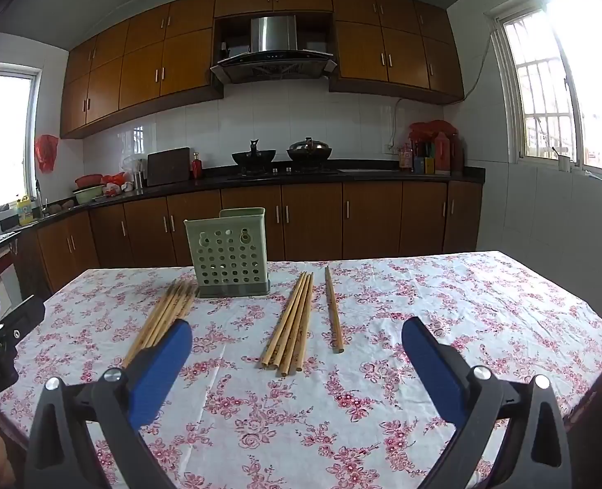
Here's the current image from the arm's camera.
> Distance from the green perforated utensil holder at (229, 252) to the spot at pixel (232, 126)? In cm, please. Format: JSON
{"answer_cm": 183.5}
> I wonder if the spot at pixel (215, 453) is further away from the camera than the green perforated utensil holder at (229, 252). Format: JSON
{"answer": false}
> Find the distance between the table at (484, 304) and the camera. In cm, please. Format: JSON
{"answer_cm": 35.2}
> In this image, is the spot at pixel (419, 357) over 20 centimetres away from the camera? Format: JSON
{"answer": false}
